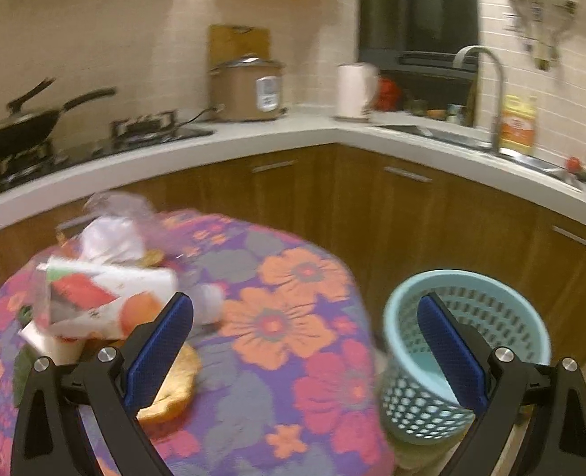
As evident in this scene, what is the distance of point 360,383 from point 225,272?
21.4cm

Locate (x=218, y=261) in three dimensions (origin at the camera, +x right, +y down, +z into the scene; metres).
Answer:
(-0.102, 0.033, 0.365)

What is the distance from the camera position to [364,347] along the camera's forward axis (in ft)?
0.801

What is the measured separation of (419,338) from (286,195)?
0.547 m

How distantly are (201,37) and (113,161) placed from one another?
2.725ft

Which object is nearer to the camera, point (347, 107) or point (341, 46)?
point (347, 107)

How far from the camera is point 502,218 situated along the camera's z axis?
53.1cm

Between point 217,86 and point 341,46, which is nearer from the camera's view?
point 217,86

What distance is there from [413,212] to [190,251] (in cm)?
61.3

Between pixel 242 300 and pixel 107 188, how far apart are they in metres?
0.396

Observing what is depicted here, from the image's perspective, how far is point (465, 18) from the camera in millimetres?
763

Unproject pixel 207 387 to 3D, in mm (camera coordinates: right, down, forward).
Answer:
(-75, 130, 204)

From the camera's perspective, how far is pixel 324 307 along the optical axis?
0.291 metres

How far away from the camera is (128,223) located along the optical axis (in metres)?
0.270

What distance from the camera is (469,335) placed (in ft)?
0.242

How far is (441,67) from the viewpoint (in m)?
0.975

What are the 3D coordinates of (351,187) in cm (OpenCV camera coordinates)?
(19.3, -16.5, 88.2)

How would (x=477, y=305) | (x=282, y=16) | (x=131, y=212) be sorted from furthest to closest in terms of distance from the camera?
(x=282, y=16) > (x=477, y=305) > (x=131, y=212)

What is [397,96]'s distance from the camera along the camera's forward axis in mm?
1204

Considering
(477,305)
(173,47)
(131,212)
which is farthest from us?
(173,47)

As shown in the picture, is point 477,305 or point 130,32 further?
point 130,32

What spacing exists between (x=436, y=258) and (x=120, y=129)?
102.8 centimetres

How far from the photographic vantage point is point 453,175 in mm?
599
